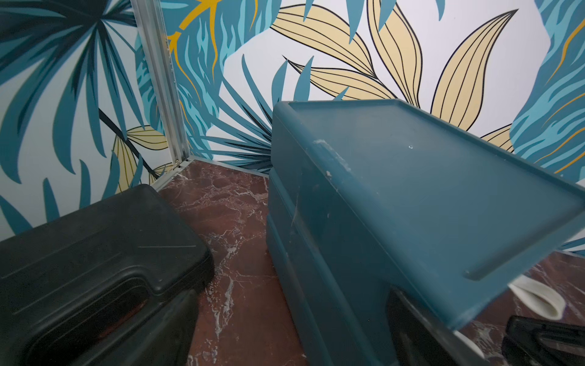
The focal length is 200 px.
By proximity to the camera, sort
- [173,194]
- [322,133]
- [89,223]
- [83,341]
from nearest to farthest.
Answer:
1. [322,133]
2. [83,341]
3. [89,223]
4. [173,194]

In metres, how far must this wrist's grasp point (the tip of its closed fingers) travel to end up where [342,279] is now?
0.059

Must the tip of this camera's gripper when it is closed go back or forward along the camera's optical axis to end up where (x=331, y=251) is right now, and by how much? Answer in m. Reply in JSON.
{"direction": "forward", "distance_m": 0.054}

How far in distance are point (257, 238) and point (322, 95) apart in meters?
0.283

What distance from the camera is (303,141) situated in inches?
6.54

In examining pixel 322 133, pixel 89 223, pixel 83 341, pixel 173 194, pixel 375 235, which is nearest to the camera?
pixel 375 235

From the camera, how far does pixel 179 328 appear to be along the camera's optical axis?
84 mm

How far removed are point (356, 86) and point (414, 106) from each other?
14.9 cm

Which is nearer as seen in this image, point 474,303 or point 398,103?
point 474,303

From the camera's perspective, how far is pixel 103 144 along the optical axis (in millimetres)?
368

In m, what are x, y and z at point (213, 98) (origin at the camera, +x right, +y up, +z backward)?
(-0.176, 0.174, -0.457)

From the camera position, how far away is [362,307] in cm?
12.5

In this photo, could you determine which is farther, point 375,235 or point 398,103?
point 398,103

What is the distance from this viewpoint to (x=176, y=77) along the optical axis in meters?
0.450

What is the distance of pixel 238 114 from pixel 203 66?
10.9 cm

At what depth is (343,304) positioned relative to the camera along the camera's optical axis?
5.71 inches

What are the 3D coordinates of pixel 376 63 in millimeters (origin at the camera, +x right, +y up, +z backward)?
(146, 192, -355)

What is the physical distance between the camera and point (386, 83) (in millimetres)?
367

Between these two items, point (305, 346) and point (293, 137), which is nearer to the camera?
point (293, 137)

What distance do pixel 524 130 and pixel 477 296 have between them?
0.453 meters

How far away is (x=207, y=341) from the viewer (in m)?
0.242

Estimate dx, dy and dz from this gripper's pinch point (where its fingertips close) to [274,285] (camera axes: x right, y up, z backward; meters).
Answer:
(-0.026, -0.092, -0.207)

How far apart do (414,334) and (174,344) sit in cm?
9.4

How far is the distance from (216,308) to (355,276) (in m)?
0.223

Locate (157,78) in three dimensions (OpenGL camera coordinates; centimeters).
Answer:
(-28.0, 20.1, -42.5)

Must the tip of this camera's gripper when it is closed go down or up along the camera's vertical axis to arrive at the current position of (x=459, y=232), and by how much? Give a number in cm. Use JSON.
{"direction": "up", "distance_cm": 2.6}

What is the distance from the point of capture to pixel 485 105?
351 millimetres
